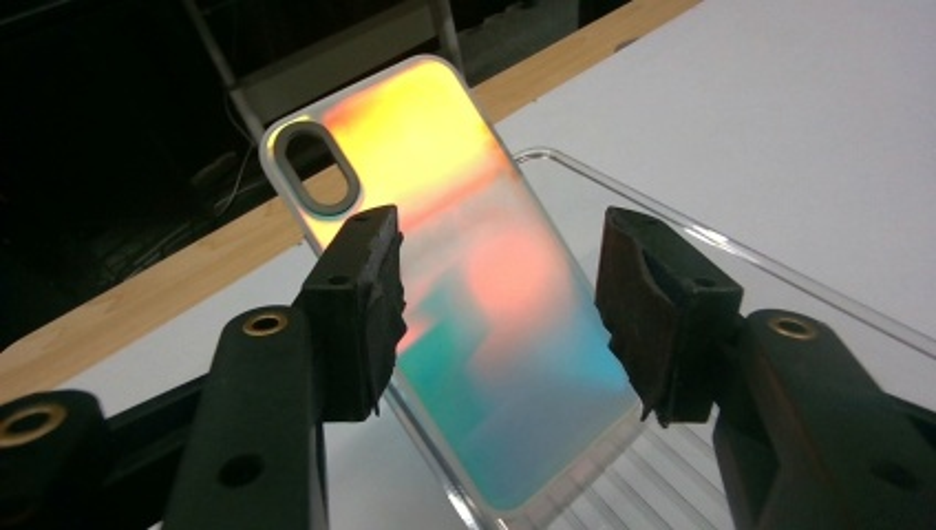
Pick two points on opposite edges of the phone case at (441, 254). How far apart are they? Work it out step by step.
Actual span: about 15.6 cm
Edge pixels: (351, 89), (573, 496)
Apparent span = sqrt((573 - 351)^2 + (496 - 89)^2) = 464 px
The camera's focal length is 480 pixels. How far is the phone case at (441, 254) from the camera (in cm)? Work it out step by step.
Distance = focal length * actual span / apparent span = 480 * 15.6 / 464 = 16.1 cm
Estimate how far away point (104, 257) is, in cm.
152.1
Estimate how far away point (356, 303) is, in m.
0.079
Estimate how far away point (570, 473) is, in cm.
16.5
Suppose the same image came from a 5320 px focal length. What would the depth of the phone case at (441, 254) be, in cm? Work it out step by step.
Distance = focal length * actual span / apparent span = 5320 * 15.6 / 464 = 178.9 cm
